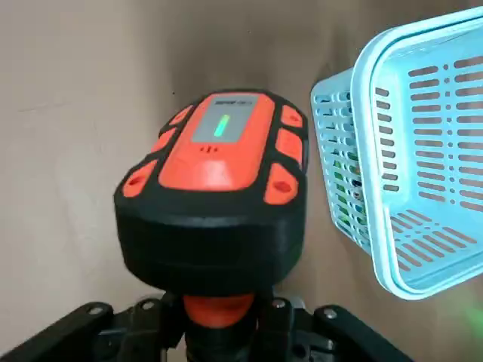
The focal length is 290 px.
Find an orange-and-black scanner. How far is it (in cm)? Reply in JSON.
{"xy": [210, 209], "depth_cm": 8.0}
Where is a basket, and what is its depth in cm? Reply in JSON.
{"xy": [398, 118], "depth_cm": 50.6}
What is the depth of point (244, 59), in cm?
42.4
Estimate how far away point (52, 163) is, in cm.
39.1
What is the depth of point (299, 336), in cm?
10.4
